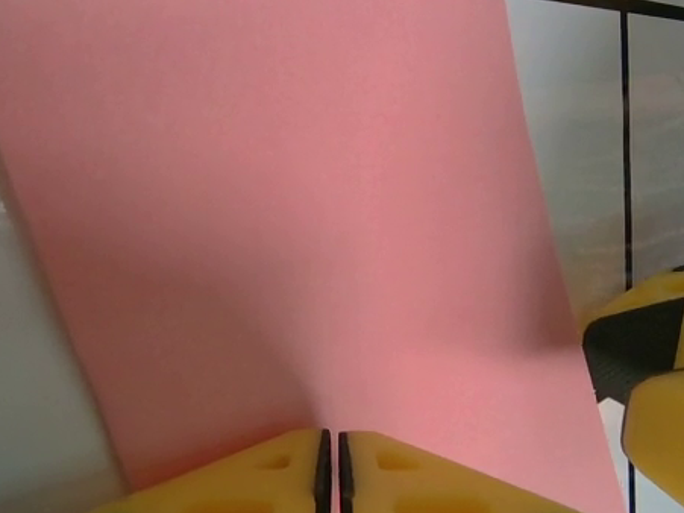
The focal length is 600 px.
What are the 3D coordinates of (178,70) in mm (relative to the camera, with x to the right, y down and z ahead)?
(-21, -24, 76)

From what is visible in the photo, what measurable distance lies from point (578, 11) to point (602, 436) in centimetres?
10.8

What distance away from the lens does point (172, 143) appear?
0.08 meters

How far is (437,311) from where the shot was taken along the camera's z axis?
0.12m

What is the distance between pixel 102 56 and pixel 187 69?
1.1 cm

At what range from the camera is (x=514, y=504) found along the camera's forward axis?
0.228 ft

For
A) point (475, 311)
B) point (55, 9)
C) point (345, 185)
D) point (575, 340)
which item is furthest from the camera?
point (575, 340)

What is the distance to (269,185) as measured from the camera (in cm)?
8.7

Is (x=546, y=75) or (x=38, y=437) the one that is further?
(x=546, y=75)

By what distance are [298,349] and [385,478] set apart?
0.085 ft

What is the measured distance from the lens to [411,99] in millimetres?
105

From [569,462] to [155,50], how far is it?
0.14 metres

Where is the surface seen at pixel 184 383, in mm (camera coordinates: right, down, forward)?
(-21, 17, 81)

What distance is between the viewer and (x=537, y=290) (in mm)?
136

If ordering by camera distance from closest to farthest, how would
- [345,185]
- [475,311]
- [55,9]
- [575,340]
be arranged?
1. [55,9]
2. [345,185]
3. [475,311]
4. [575,340]

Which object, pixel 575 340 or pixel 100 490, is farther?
pixel 575 340

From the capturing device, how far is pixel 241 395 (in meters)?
0.09

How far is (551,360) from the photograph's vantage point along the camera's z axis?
142 millimetres

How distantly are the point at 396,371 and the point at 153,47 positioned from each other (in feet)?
0.22

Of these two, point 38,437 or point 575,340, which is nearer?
point 38,437

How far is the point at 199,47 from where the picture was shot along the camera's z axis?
7.8cm

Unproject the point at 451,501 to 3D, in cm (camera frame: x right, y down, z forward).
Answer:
(1.3, 2.9, 7.2)

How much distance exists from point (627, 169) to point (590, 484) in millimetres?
83
